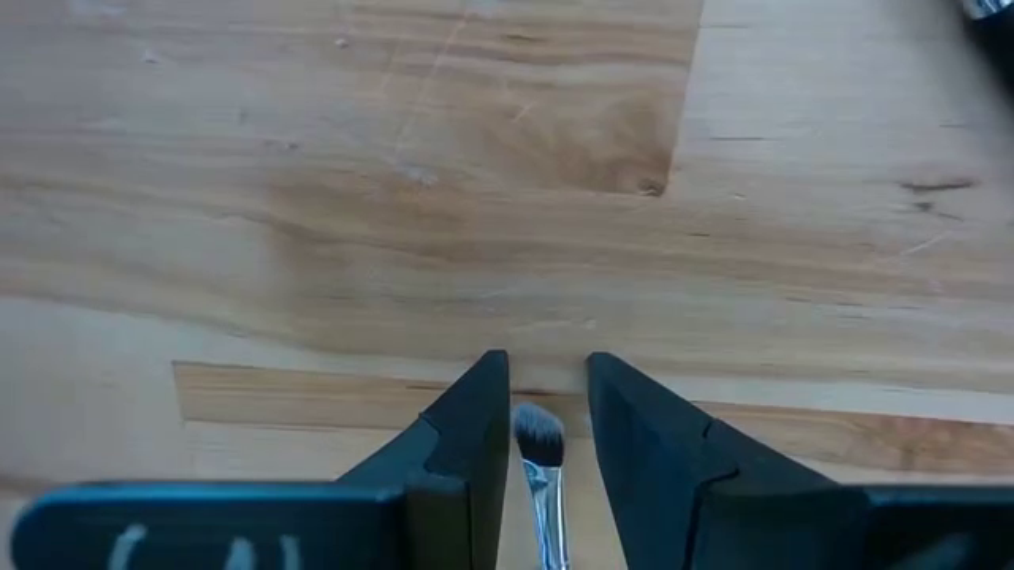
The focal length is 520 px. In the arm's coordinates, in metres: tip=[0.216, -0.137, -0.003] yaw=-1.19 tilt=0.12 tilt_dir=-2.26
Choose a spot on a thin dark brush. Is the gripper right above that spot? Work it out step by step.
Thin dark brush: pixel (536, 425)
Going straight down, the gripper lands at: (558, 379)
Offset right in the image ~ -0.004 m
Offset up in the image ~ -0.010 m
Image right, in the arm's axes = (cos(yaw), sin(yaw)) = (cos(-1.19), sin(-1.19)) = (0.372, -0.928)
Image up, in the arm's axes = (-sin(yaw), cos(yaw)) = (0.928, 0.372)
Move = offset right * image right + offset up * image up = -0.004 * (0.372, -0.928) + (-0.010) * (0.928, 0.372) = (-0.011, 0.000) m
Goal = tip + move = (0.216, -0.137) + (-0.011, 0.000) = (0.205, -0.137) m
Distance to move = sqrt((-0.011)**2 + 0.000**2) = 0.011 m
Lined up (within 0.02 m)? 0.011 < 0.02, so yes
